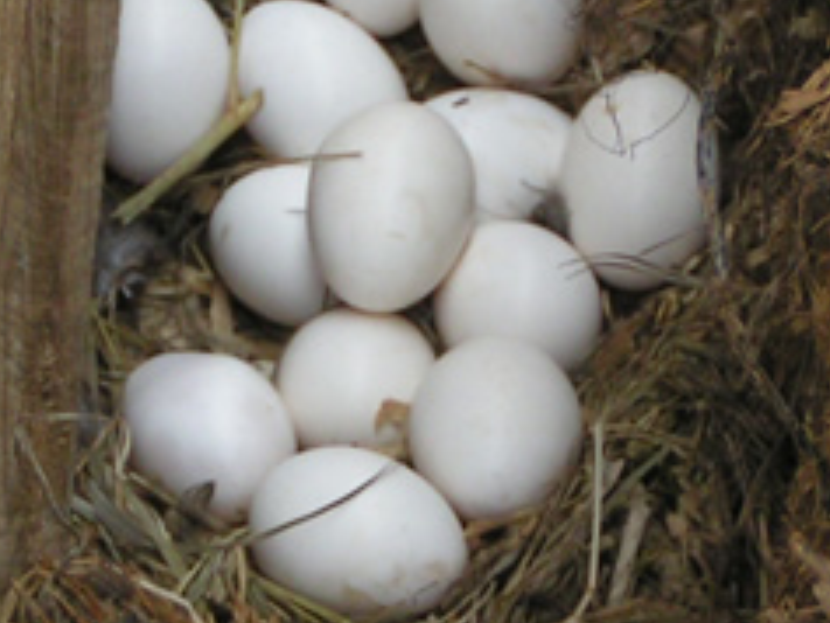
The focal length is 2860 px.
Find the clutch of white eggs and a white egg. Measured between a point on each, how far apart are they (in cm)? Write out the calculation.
Clutch of white eggs: pixel (397, 232), depth ≈ 26.9 cm
White egg: pixel (358, 533), depth ≈ 26.2 cm
Offset across the image ≈ 2.8 cm
Depth offset = 26.9 − 26.2 = 0.7 cm
Total distance = √(offset across the image² + depth offset²) = √(2.8² + 0.7²) = 2.9 cm
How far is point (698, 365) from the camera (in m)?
0.265
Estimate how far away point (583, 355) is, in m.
0.281
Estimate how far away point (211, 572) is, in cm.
26.5
